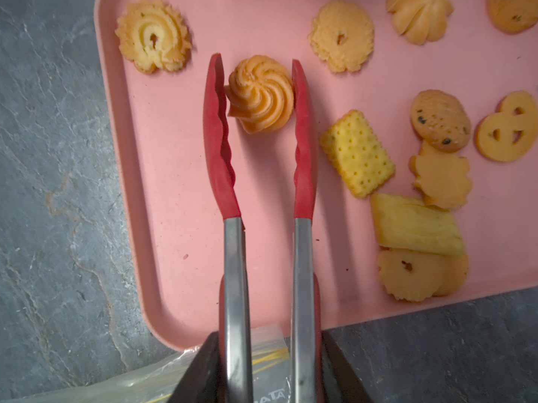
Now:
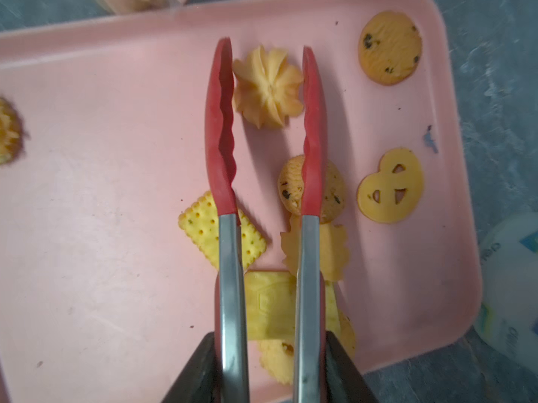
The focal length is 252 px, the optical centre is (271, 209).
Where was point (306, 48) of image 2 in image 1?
out of view
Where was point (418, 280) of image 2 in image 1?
[523, 222]
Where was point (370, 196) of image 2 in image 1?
[490, 134]
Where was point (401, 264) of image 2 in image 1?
[509, 205]
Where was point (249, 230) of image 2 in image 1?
[382, 152]
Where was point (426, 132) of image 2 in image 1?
out of view
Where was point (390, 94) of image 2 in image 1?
[511, 43]
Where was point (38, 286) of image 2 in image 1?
[191, 185]
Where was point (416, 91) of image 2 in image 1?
[535, 43]
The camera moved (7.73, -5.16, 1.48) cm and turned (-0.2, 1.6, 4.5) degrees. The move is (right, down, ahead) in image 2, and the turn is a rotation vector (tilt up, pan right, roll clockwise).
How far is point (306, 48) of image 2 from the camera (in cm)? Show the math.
Same point in image 1: out of view, so can't triangulate
Depth by eye ≈ 13.9 cm
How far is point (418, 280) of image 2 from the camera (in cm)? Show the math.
Same point in image 1: (523, 222)
Lens distortion: small
Without the rotation = (523, 222) rotated by (0.2, -1.6, -4.5) degrees = (509, 202)
Shift in x = 509 - 418 = 91 px
Pixels from centre = 509 - 271 = 238 px
Depth = (focal length × move right - pixels from centre × move ahead) / shift = (252 × 7.73 - 238 × 1.48) / 91 = (1947.96 - 352.24) / 91 = 1595.72 / 91 = 17.5 cm
